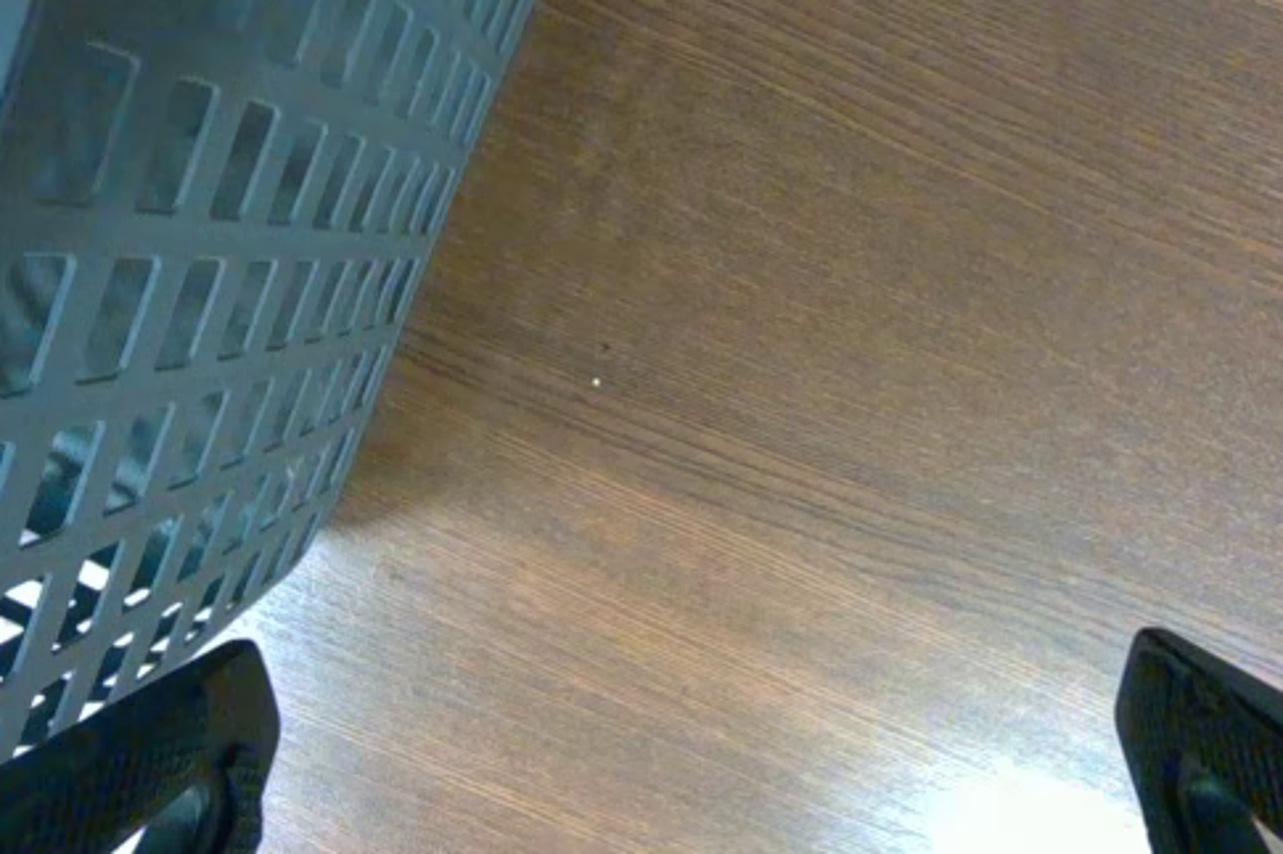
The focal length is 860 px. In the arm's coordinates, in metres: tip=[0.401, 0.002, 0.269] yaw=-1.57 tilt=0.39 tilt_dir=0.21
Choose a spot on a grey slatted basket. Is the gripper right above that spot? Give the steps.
Grey slatted basket: at (191, 75)
Spot straight below the gripper: (756, 412)
Offset right in the image ~ -0.098 m
Offset up in the image ~ 0.083 m
Image right, in the arm's axes = (cos(yaw), sin(yaw)) = (cos(-1.57), sin(-1.57)) = (0.001, -1.000)
Image up, in the arm's axes = (-sin(yaw), cos(yaw)) = (1.000, 0.001)
Move = offset right * image right + offset up * image up = -0.098 * (0.001, -1.000) + 0.083 * (1.000, 0.001) = (0.083, 0.098) m
Goal = tip + move = (0.401, 0.002) + (0.083, 0.098) = (0.484, 0.100) m
Distance to move = sqrt(0.083**2 + 0.098**2) = 0.128 m
Lined up (within 0.02 m)? 0.128 >= 0.02, so no
